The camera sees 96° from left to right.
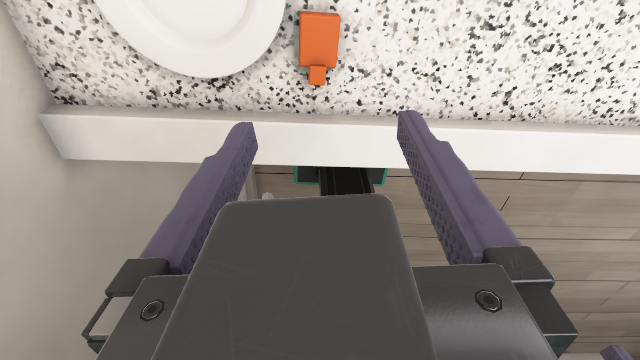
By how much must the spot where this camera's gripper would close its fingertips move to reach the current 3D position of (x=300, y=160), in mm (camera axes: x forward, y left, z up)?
(196, 27, -4)

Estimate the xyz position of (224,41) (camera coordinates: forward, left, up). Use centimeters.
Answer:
(29.5, 9.7, 14.1)

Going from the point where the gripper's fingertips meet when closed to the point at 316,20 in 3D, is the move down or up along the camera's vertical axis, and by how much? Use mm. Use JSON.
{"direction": "up", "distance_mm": 124}

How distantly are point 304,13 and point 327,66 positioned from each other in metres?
0.05

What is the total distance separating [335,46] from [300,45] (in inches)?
1.39

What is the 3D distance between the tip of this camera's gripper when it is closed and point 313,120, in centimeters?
17.9

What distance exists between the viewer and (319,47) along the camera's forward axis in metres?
0.29

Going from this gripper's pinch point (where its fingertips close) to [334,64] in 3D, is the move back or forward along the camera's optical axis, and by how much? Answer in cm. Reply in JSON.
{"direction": "forward", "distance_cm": 13.8}

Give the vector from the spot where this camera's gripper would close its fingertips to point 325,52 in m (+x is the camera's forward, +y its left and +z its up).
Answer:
(0.130, -0.003, 0.102)

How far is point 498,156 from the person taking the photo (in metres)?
0.37

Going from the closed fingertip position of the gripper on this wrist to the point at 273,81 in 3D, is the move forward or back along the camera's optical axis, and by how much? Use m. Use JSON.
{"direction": "forward", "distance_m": 0.165}

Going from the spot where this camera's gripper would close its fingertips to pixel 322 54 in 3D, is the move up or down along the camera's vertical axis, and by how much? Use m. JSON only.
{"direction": "up", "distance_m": 0.100}

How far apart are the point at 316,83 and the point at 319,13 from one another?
65 millimetres

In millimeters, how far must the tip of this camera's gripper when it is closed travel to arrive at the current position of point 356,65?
189

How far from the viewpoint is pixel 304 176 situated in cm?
123.2

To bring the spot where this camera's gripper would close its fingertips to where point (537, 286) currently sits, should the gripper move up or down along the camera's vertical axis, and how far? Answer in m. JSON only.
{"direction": "down", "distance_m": 0.054}

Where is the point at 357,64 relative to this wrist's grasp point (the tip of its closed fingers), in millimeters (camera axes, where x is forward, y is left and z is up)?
(156, -39, 100)

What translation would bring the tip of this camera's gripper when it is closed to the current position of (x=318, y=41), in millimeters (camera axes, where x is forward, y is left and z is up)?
(124, 5, 110)

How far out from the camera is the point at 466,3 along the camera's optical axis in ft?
0.95

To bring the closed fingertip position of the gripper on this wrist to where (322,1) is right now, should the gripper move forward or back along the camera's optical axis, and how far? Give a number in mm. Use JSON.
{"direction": "forward", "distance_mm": 118}
